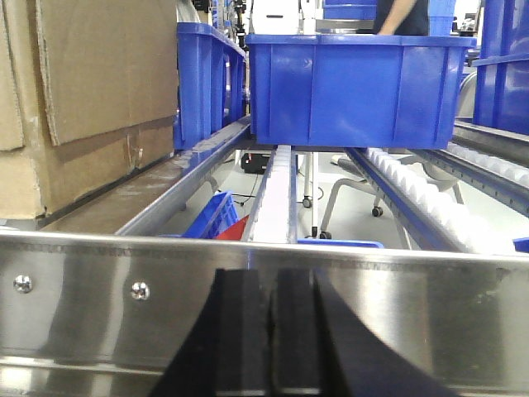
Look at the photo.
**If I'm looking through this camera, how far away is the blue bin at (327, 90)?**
685 millimetres

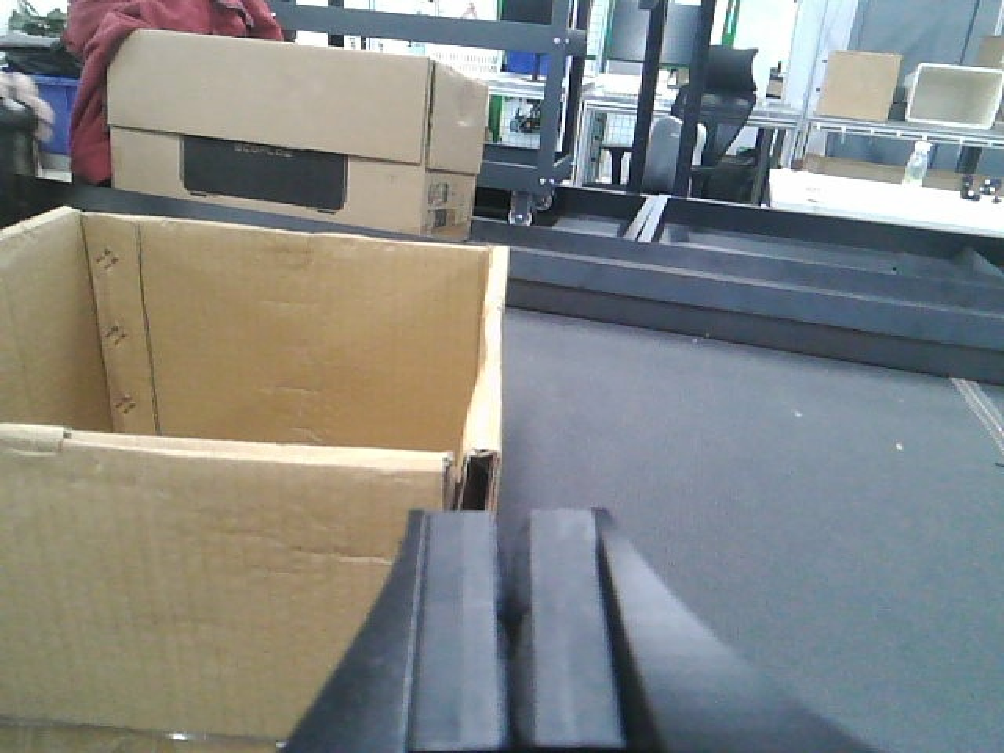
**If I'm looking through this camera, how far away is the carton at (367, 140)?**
1001 millimetres

